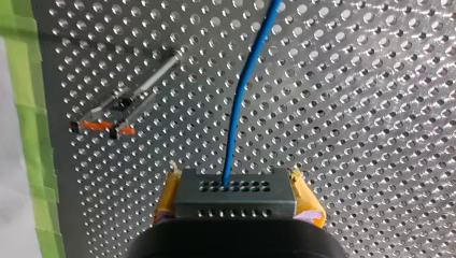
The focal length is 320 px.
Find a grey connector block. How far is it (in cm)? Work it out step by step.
Position in the image: (257, 196)
Edges: (177, 193), (292, 192)
Span in the image = √((292 - 177)² + (193 - 192)²) = 115 px
Actual span ≈ 4.0 cm
Depth = focal length × actual span / span in the image = 320 × 4.0 / 115 = 11.1 cm
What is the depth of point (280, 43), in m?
0.316
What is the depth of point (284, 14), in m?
0.303
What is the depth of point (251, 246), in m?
0.075
